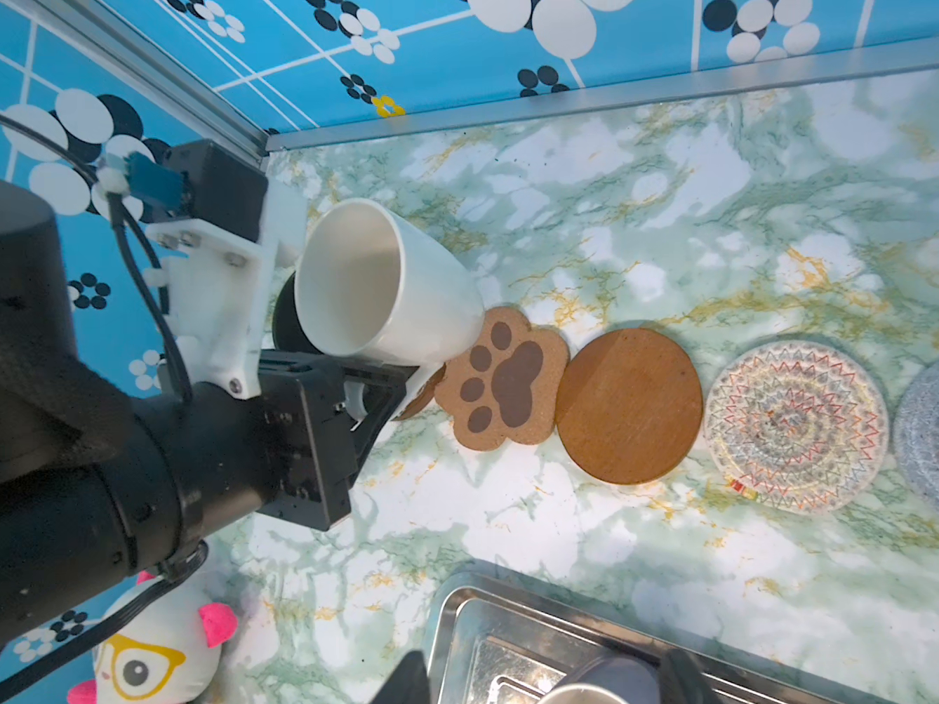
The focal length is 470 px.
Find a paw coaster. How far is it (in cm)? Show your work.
Position in the image: (502, 383)
Edges: (470, 449), (538, 329)
Apparent span = √((538 − 470)² + (449 − 329)²) = 138 px
Physical span ≈ 11.0 cm
Distance from the camera = focal length × physical span ÷ apparent span = 470 × 11.0 ÷ 138 = 37.5 cm
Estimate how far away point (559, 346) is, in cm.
38.5
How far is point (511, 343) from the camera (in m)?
0.402
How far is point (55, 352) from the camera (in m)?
0.119
